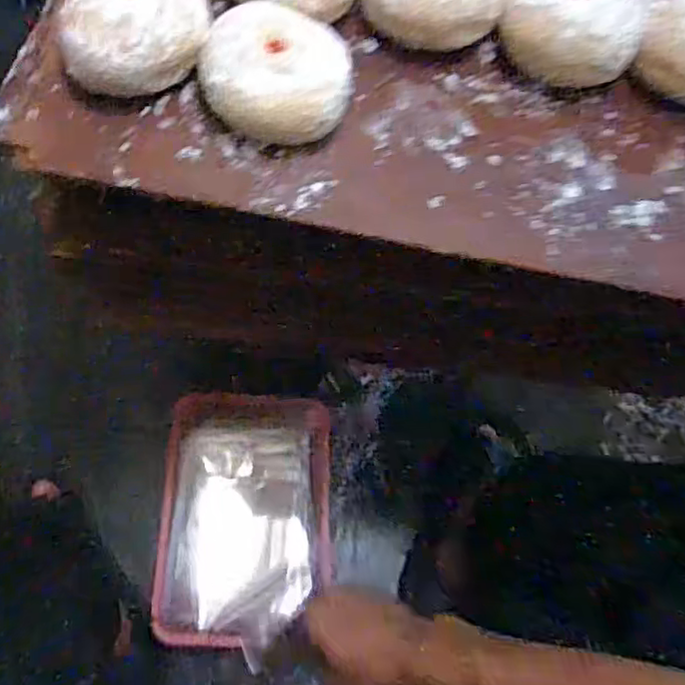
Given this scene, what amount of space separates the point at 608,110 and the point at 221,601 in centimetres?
65.6

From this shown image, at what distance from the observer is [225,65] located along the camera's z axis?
0.35 metres

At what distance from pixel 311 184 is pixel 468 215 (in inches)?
3.69

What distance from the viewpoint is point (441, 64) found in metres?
0.42

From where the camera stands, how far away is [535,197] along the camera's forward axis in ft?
1.29

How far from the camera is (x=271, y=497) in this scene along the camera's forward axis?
845mm

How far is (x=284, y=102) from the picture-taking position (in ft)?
1.14

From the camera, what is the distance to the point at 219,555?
813mm

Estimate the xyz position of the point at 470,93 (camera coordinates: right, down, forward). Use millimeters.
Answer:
(81, -162, 414)

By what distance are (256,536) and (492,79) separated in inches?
23.94

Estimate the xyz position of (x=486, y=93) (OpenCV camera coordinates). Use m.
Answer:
(0.092, -0.162, 0.418)

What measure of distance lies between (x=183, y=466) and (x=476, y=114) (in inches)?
22.73

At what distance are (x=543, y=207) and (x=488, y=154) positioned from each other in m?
0.04

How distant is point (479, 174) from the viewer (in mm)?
395

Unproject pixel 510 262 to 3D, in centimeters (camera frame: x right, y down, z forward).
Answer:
(9.2, -4.8, 38.2)

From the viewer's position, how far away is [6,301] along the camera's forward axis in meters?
0.95

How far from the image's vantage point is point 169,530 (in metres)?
0.80

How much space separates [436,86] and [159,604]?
0.64 metres
